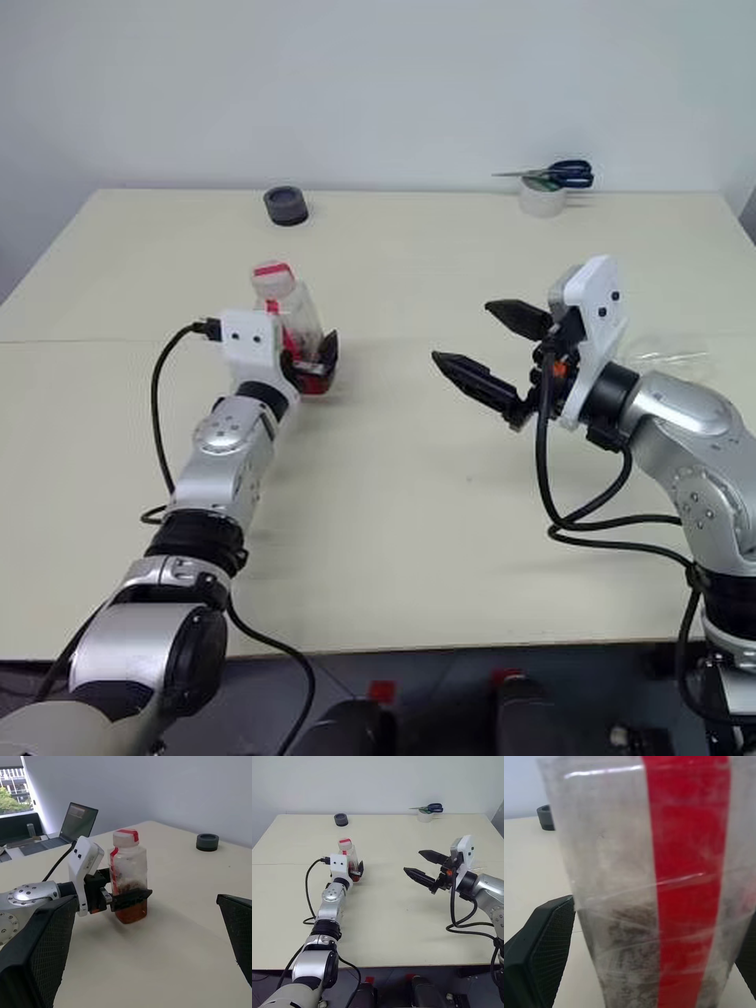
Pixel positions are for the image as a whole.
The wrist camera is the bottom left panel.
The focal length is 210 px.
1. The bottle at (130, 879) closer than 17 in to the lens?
Yep.
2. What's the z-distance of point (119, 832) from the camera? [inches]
12.1 in.
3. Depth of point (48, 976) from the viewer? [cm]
6.7 cm.
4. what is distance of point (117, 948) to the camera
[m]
0.319 m.
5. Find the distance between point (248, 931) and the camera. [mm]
78 mm.
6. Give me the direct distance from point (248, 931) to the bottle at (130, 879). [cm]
25.2 cm.
